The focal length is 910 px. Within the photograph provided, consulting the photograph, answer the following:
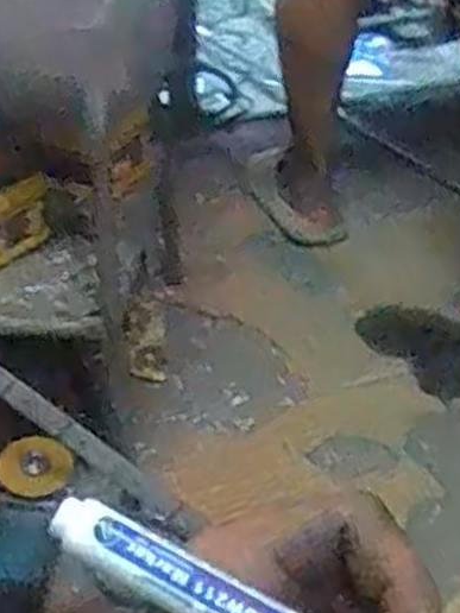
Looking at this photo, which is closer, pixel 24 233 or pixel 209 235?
pixel 24 233

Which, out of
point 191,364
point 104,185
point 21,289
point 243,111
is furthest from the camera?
point 243,111

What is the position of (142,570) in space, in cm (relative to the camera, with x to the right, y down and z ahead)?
(-2.3, 6.8, 23.9)

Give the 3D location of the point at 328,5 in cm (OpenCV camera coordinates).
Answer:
(15.6, -47.4, 140.3)

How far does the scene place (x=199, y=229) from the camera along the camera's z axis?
1.43 meters

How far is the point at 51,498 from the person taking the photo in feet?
3.01

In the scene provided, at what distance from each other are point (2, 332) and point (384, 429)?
1.647 ft

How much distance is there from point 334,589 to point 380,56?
8.330 ft

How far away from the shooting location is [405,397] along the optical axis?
3.840 ft

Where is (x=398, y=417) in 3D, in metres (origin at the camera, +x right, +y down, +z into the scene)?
(0.207, 0.135, 1.143)

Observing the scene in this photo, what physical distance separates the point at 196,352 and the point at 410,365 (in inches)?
11.09

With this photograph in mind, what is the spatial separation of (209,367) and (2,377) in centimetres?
38.3

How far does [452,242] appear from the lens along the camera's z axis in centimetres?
167.7

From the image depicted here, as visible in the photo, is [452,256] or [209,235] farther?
[452,256]

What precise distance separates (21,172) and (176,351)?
0.40 m

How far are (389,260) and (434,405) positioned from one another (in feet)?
1.80

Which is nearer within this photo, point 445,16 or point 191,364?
point 191,364

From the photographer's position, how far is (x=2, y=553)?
90.8cm

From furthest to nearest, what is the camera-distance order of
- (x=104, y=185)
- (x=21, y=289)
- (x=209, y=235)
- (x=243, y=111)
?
(x=243, y=111) > (x=209, y=235) > (x=104, y=185) > (x=21, y=289)

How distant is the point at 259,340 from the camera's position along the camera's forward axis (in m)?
1.25

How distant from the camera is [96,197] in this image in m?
0.99

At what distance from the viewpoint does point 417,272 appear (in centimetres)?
166.6

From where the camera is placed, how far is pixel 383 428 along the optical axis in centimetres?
112.7
